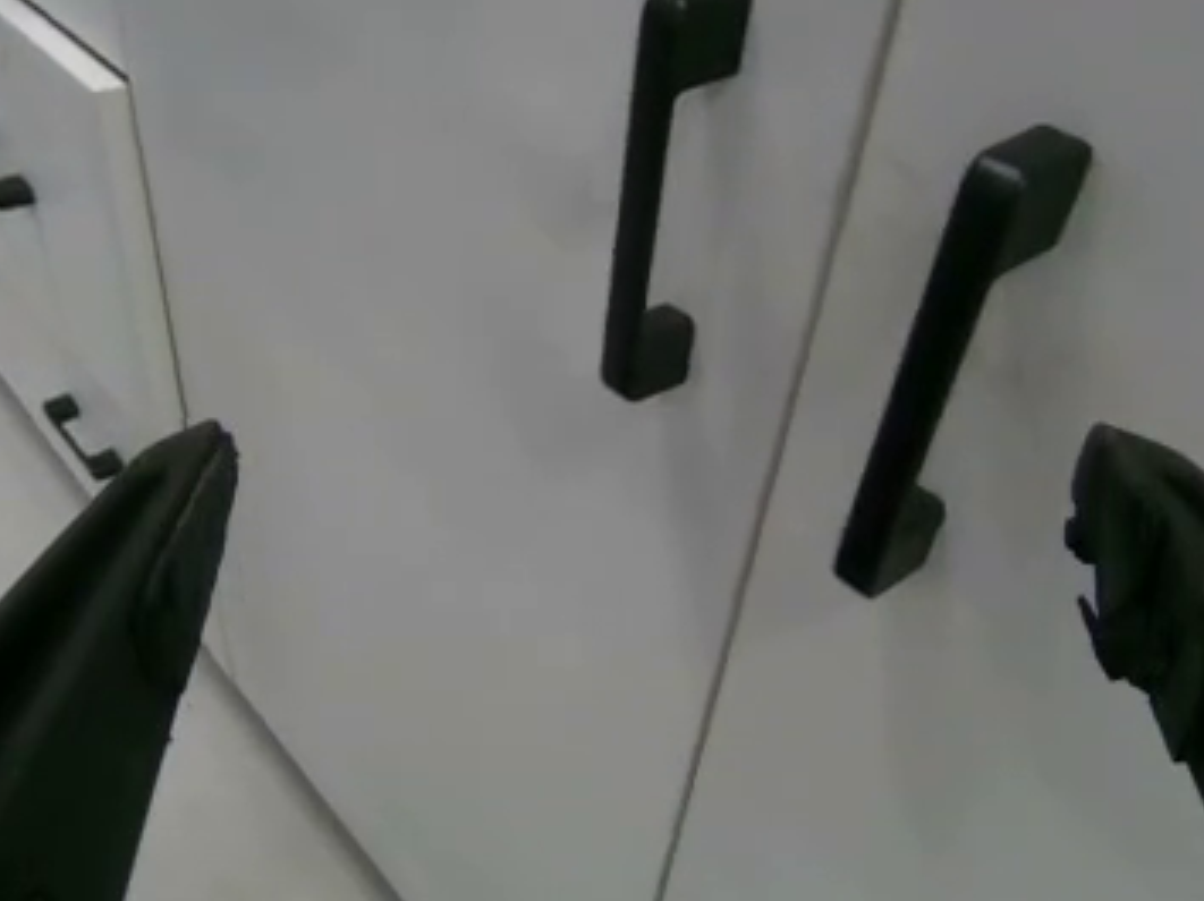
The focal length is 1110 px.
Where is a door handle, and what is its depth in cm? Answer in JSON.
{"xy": [1018, 192], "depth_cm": 17.7}
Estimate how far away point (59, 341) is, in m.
0.772
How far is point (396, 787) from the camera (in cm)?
63.4
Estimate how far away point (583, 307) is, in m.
0.312
